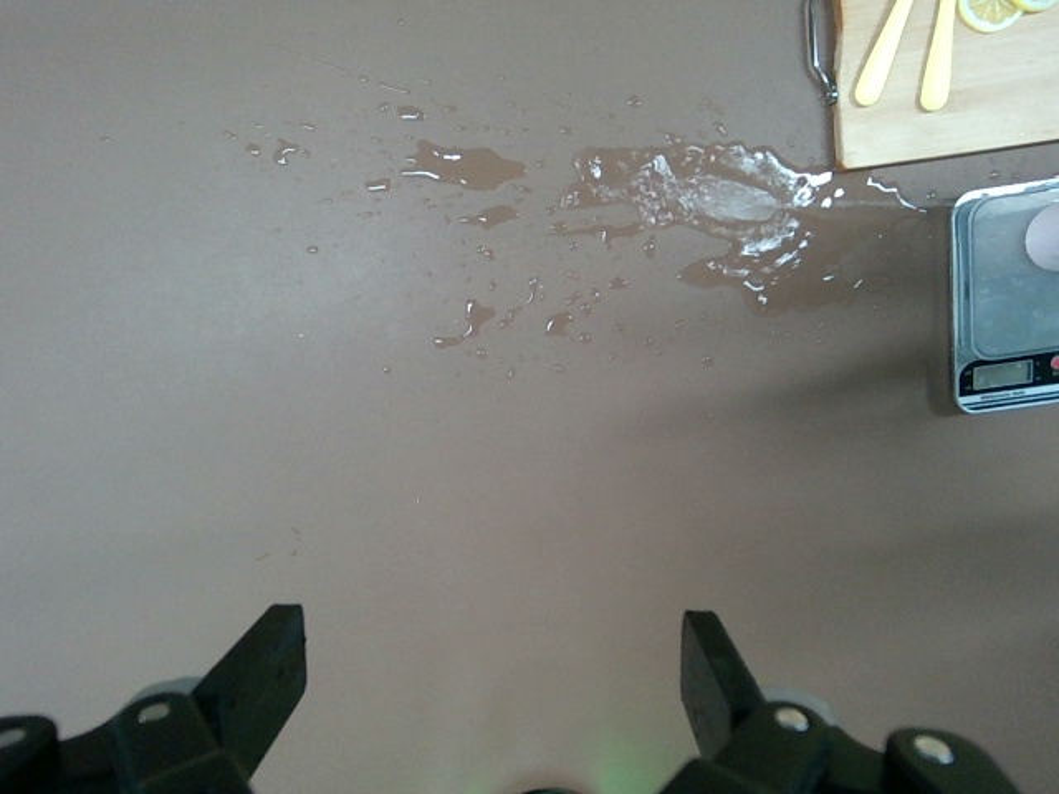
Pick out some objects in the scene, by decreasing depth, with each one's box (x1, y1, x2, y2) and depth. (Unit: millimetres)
- digital kitchen scale: [951, 179, 1059, 414], 555 mm
- wooden cutting board: [834, 0, 1059, 169], 552 mm
- yellow utensil: [920, 0, 956, 111], 547 mm
- yellow utensil: [854, 0, 913, 106], 543 mm

